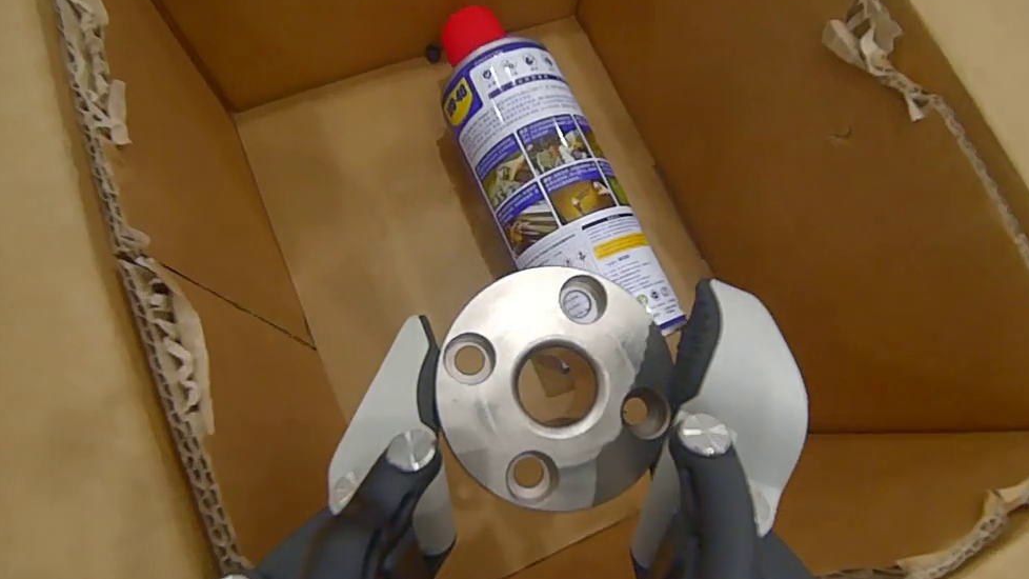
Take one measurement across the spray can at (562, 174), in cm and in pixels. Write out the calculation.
Physical size ≈ 5.9 cm
Opposite edges: (489, 211), (603, 154)
Apparent size = √((603 − 489)² + (211 − 154)²) = 127 px
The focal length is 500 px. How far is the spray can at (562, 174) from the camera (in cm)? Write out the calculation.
Depth = focal length × physical size ÷ apparent size = 500 × 5.9 ÷ 127 = 23.2 cm
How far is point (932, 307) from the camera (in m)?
0.17
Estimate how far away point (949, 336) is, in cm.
16.9
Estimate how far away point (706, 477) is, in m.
0.08
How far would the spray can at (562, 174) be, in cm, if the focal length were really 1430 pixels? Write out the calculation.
Depth = focal length × physical size ÷ apparent size = 1430 × 5.9 ÷ 127 = 66.4 cm
